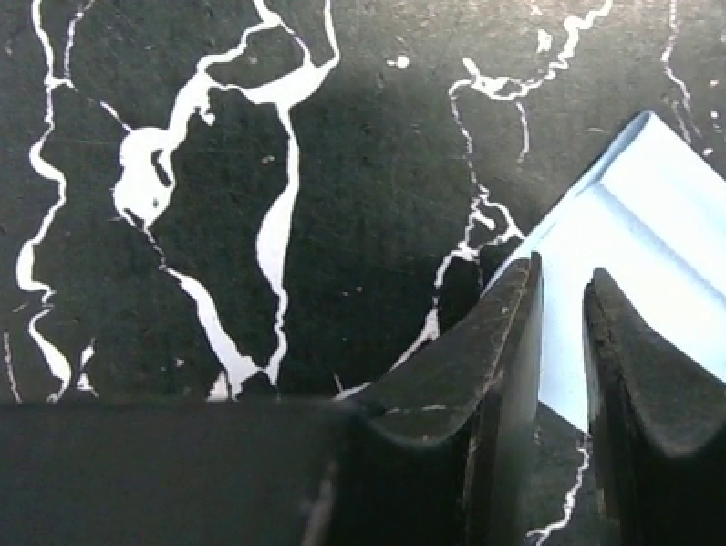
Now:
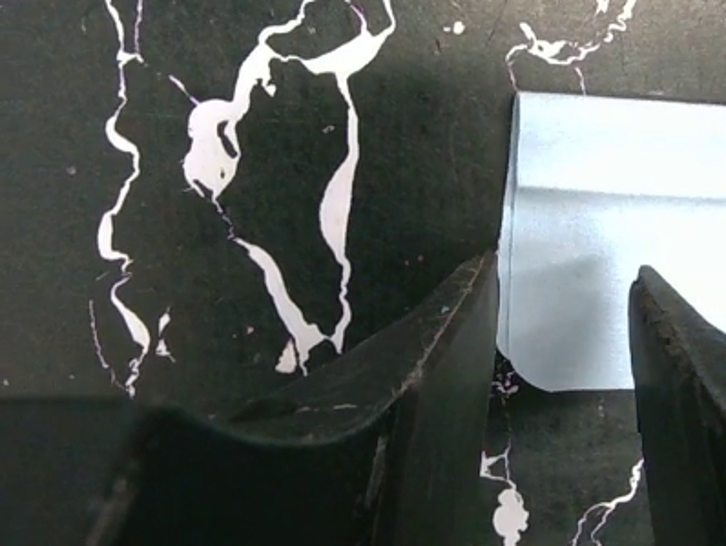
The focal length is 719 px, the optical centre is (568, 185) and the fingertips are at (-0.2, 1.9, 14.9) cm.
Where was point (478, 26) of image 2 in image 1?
[423, 61]
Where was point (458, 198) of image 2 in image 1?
[399, 229]
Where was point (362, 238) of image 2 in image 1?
[300, 269]
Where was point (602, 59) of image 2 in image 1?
[543, 96]
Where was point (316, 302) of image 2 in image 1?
[251, 333]
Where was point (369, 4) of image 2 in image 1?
[313, 36]
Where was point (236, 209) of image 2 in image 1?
[168, 239]
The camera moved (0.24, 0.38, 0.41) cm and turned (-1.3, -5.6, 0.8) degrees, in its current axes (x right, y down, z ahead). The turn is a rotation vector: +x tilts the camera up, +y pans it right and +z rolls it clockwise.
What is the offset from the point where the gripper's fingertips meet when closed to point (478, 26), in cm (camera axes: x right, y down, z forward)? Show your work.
Same point in image 1: (423, 61)
Lens distortion: small
With the camera's turn undone = (423, 61) rotated by (1.3, 5.6, -0.8) degrees = (493, 48)
Shift in y = 48 - 26 = 22 px
Pixels from centre = 48 - 185 = -137 px
Depth = (focal length * move down - pixels from centre * move ahead) / shift = (719 * 0.38 - (-137) * 0.41) / 22 = (273.22 - (-56.17)) / 22 = 329.39 / 22 = 15.0 cm
Right of the camera = (x - centre x) * depth / focal length = (478 - 568) * 15.0 / 719 = -1.9 cm
Down from the camera = (y - centre y) * depth / focal length = (26 - 185) * 15.0 / 719 = -3.3 cm
From the fingertips = (right, down, depth) - fingertips = (-1.9, -3.3, 15.0) - (-0.2, 1.9, 14.9) = (-1.7, -5.2, 0.1) cm
Is that point where the fingertips would close? no
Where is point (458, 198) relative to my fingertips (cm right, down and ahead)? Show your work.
Same point in image 1: (399, 229)
Lens distortion: small
With the camera's turn undone = (399, 229) rotated by (1.3, 5.6, -0.8) degrees = (472, 214)
Shift in y = 214 - 198 = 16 px
Pixels from centre = 214 - 185 = 29 px
Depth = (focal length * move down - pixels from centre * move ahead) / shift = (719 * 0.38 - 29 * 0.41) / 16 = (273.22 - 11.89) / 16 = 261.33 / 16 = 16.3 cm
Right of the camera = (x - centre x) * depth / focal length = (458 - 568) * 16.3 / 719 = -2.5 cm
Down from the camera = (y - centre y) * depth / focal length = (198 - 185) * 16.3 / 719 = 0.3 cm
From the fingertips = (right, down, depth) - fingertips = (-2.5, 0.3, 16.3) - (-0.2, 1.9, 14.9) = (-2.3, -1.6, 1.4) cm
Is that point where the fingertips would close? no
